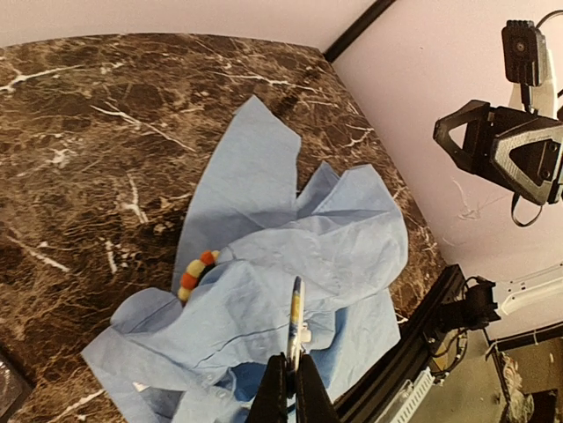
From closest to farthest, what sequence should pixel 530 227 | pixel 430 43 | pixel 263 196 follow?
pixel 263 196 < pixel 530 227 < pixel 430 43

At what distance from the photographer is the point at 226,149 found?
1.486 ft

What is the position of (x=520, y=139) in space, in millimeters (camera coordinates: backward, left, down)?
(-149, -160, -46)

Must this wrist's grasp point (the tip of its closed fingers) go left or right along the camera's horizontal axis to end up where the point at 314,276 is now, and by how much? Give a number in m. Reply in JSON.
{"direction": "right", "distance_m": 0.038}

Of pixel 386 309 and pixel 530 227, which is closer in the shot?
pixel 386 309

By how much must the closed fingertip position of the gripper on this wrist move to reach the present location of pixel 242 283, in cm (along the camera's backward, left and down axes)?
(-14.0, 3.0, 0.3)

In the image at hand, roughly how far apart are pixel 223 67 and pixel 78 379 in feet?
1.809

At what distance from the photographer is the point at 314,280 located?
0.314 metres

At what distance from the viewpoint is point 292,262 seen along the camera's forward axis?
1.039 feet

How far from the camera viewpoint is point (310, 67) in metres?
0.718

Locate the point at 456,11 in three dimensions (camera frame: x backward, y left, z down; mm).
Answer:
(-550, -452, -497)

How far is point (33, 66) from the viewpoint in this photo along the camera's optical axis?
1.039 ft

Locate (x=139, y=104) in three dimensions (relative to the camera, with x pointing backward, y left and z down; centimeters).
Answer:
(-40.1, 20.5, -15.8)

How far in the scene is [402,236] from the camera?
0.435m

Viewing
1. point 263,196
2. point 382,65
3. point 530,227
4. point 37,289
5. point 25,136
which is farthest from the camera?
point 382,65

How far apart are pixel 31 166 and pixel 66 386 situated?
25.5 cm

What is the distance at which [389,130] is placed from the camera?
0.786m

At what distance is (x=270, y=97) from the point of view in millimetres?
571

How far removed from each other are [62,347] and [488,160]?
0.448 meters

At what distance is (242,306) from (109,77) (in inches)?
15.63

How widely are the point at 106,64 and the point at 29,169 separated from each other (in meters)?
0.217

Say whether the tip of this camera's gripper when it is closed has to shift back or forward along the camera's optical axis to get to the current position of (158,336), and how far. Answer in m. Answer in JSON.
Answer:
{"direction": "forward", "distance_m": 0.117}

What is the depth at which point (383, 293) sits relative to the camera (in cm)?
50.0

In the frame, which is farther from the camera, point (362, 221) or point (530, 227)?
point (530, 227)

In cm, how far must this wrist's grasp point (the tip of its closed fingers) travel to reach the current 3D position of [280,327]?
13.7

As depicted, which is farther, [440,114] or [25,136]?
[440,114]

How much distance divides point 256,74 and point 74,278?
50.0 cm
